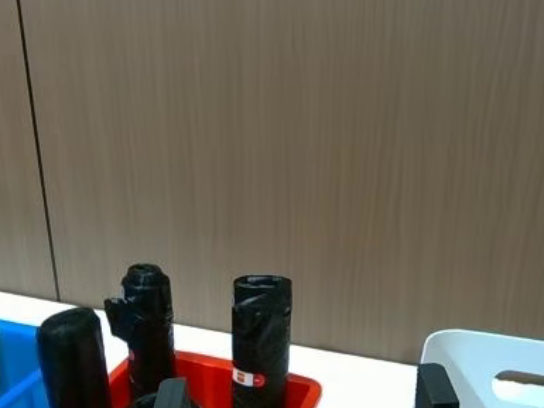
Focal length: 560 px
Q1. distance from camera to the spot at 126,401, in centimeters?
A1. 48.3cm

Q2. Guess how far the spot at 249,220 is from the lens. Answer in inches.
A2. 24.9in

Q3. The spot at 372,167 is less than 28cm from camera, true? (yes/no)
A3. No

